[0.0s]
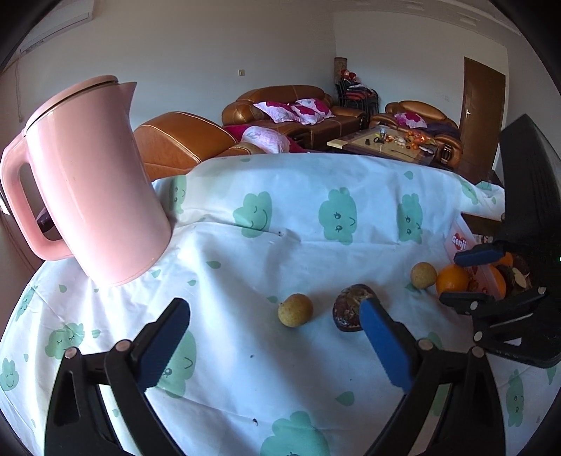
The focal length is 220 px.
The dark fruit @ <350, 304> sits 0.147 meters from the camera.
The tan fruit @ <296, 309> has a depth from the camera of 0.149 meters.
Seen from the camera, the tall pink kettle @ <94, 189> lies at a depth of 0.145 meters.
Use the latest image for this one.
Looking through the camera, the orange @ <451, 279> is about 0.144 meters away.
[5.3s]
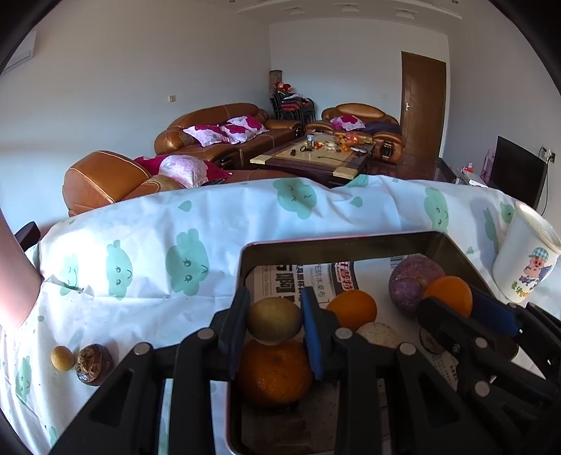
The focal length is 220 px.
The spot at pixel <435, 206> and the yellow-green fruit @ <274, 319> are 0.228 meters apart.
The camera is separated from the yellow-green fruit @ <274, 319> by 0.098 meters.
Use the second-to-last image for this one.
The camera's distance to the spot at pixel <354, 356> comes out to 0.134 meters.
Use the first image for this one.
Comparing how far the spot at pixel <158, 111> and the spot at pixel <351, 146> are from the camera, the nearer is the spot at pixel <351, 146>.
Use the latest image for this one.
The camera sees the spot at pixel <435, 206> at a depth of 0.200 meters.
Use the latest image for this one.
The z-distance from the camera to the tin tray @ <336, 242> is 0.174 meters.
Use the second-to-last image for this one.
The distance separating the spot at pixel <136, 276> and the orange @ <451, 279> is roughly 0.325 meters.
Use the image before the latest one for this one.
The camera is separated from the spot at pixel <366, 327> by 0.096 meters.
